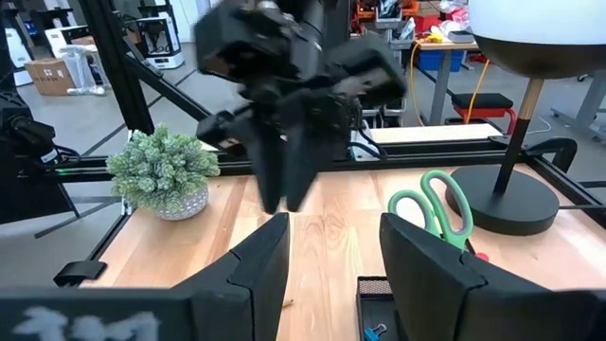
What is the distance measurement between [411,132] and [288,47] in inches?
21.19

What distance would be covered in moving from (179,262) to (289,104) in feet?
1.03

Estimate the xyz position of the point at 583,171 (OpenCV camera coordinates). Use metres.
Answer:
(1.821, -0.001, 1.978)

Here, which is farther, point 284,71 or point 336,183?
point 336,183

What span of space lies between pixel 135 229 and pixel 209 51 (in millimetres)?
390

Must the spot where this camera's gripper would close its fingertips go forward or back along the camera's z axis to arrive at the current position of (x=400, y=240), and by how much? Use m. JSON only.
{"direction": "back", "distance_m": 0.023}

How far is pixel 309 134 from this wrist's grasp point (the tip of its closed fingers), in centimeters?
12.2

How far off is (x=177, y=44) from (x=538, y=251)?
5.50 meters

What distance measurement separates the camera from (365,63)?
18.3cm

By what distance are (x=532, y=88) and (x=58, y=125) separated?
156.41 inches

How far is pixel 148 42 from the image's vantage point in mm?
4757

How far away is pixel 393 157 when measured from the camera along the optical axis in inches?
23.43

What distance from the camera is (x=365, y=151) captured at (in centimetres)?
60.3

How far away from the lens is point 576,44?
29.2 cm

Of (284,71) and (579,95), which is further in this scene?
(579,95)

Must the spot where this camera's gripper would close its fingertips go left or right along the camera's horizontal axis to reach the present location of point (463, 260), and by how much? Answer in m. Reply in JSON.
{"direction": "right", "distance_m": 0.025}

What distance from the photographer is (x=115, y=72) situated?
1.635 feet

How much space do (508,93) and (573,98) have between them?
60.5cm

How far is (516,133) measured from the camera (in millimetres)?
423

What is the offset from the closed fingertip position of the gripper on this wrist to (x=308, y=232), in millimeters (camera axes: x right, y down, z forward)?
(-4, 72, 349)

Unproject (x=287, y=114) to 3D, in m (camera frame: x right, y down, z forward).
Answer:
(-0.012, -0.040, 0.214)

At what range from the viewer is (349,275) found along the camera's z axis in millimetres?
389

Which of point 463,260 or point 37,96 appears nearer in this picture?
point 463,260

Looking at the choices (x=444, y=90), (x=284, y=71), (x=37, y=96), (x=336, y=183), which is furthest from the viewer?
(x=37, y=96)

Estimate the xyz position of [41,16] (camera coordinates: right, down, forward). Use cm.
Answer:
(-340.8, -201.5, 394.6)

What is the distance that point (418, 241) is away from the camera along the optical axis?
3.15 inches

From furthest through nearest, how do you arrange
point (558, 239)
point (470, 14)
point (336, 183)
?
point (336, 183), point (558, 239), point (470, 14)
